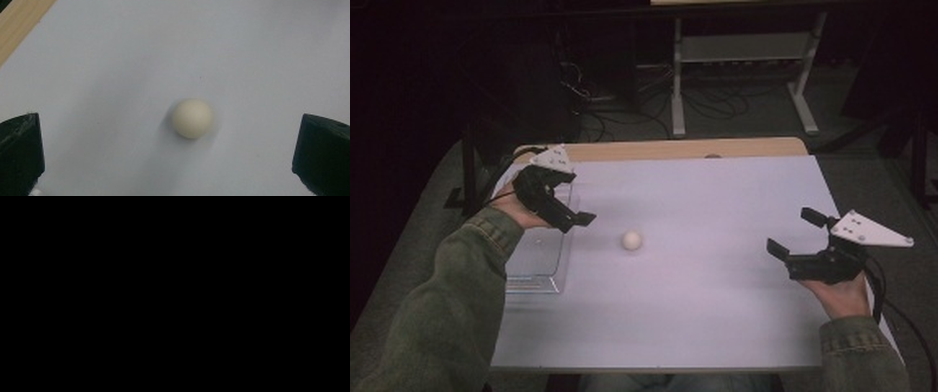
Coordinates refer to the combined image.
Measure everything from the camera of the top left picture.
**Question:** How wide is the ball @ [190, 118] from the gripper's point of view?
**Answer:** Around 3.8 cm

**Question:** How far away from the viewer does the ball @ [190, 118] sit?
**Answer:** Around 23.6 cm

